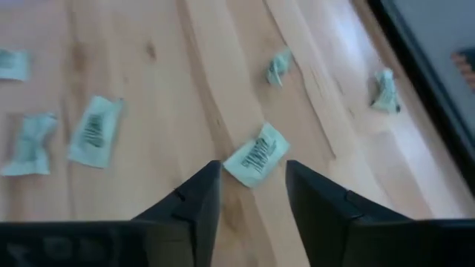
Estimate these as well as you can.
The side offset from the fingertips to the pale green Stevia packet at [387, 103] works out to 14.9 centimetres to the right.
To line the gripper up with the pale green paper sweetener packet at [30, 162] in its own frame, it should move 17.0 centimetres to the left and 3.1 centimetres down.
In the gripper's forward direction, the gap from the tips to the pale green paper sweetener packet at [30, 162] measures 6.9 centimetres.
